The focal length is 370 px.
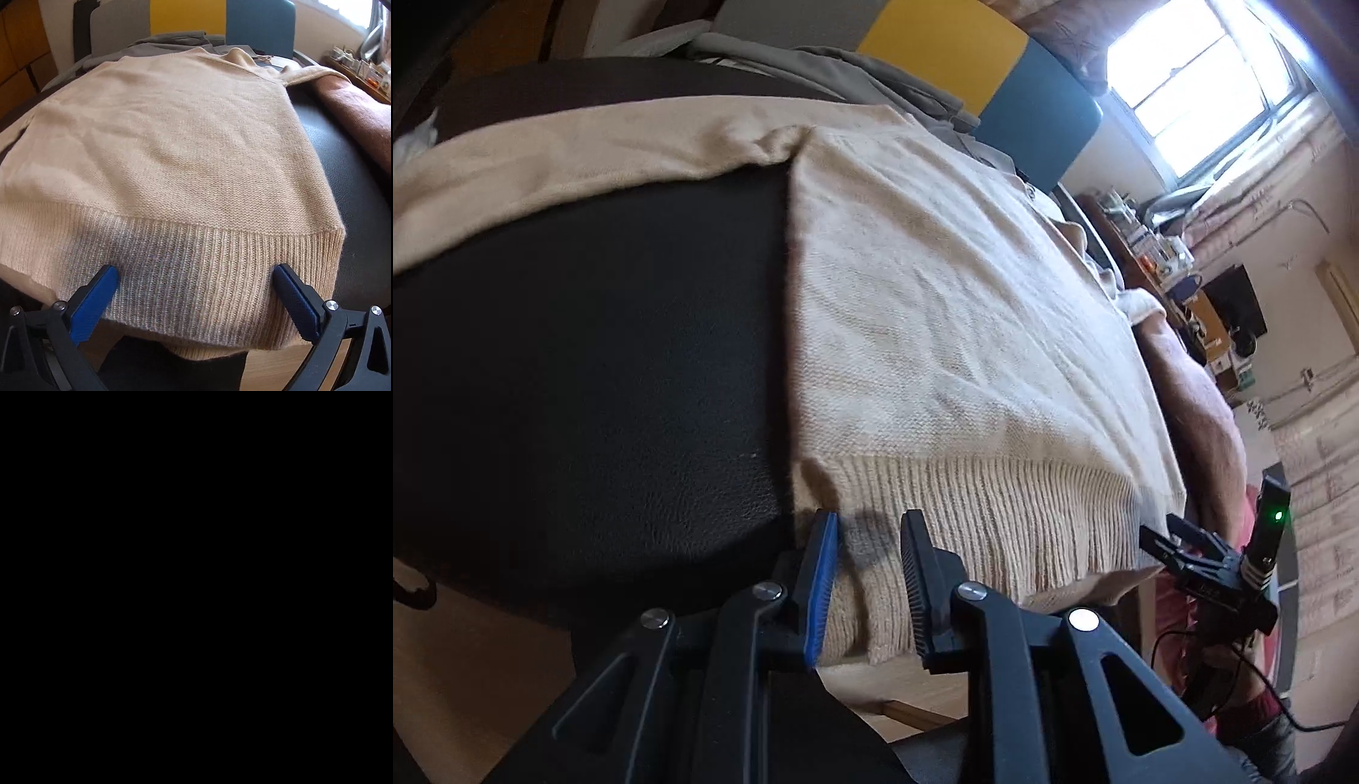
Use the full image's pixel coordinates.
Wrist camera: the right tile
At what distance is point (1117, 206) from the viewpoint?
110.6 centimetres

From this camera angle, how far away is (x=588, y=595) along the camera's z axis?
0.082m

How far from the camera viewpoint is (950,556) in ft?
0.315

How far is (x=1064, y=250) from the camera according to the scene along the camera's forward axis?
0.407 metres

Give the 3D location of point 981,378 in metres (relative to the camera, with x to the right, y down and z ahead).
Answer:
(0.060, -0.023, 0.188)

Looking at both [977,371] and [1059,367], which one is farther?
[1059,367]

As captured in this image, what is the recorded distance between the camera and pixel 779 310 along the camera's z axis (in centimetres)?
15.7

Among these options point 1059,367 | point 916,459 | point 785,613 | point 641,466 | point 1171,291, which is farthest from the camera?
point 1171,291

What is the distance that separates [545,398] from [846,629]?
0.133 meters

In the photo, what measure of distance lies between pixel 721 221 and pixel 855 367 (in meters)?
0.109

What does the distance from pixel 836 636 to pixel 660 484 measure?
0.077 m

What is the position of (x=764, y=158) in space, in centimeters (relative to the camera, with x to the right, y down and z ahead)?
(-6.7, -17.4, 19.4)

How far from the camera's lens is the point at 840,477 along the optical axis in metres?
0.130

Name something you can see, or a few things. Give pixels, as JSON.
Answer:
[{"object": "wall", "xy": [1307, 338]}, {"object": "big window", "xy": [1201, 90]}]

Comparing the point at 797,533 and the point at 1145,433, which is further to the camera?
the point at 1145,433

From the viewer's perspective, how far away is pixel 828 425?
137 mm

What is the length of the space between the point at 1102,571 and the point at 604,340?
0.931 feet

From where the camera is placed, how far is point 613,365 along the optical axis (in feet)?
0.372
